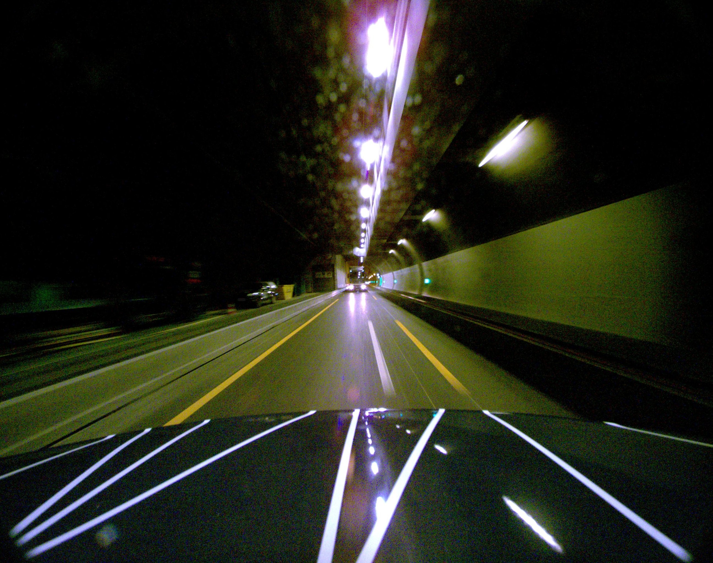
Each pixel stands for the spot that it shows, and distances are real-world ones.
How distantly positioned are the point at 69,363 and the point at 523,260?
13462 millimetres

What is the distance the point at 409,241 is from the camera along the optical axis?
72.8 ft

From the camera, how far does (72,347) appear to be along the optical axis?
696 centimetres

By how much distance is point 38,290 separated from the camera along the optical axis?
681 cm

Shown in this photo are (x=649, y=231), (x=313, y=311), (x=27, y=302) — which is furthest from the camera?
(x=313, y=311)

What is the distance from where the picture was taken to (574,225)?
6.73 meters

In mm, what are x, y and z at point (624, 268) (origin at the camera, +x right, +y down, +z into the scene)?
(6019, -358, 5660)

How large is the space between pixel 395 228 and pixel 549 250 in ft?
48.4

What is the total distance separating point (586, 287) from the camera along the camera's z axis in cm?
660

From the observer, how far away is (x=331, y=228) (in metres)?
29.8

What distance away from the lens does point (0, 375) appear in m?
5.14

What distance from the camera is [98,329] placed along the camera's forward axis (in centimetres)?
791

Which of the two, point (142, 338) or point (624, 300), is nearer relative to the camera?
point (624, 300)

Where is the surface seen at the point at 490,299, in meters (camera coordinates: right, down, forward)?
(5.95, 0.68, 11.20)

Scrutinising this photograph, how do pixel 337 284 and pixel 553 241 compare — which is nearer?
pixel 553 241

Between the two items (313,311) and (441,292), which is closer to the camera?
(313,311)

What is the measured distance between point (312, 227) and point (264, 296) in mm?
11609

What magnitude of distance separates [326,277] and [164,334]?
36184 mm

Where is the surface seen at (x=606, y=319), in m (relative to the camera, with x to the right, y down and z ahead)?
(5.89, 0.84, 5.93)

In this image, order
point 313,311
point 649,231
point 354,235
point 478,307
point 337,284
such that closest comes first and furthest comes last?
point 649,231 → point 478,307 → point 313,311 → point 354,235 → point 337,284

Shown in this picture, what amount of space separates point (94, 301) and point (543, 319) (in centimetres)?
1411

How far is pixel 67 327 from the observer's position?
8.03 m

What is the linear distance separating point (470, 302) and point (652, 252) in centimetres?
818
